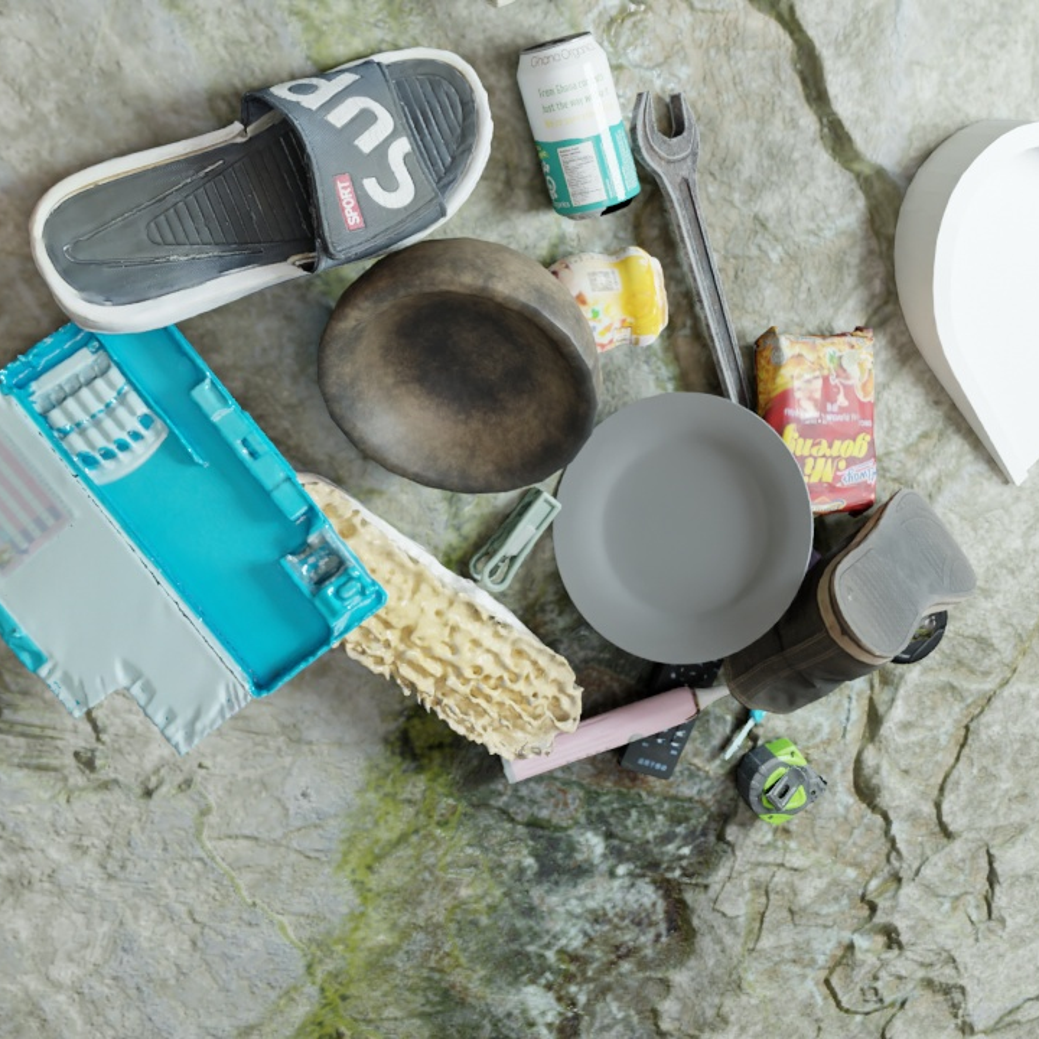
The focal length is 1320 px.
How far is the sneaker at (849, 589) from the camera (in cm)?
93.7
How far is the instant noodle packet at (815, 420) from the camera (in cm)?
92.4
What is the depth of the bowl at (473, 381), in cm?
77.7
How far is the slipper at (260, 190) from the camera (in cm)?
72.1
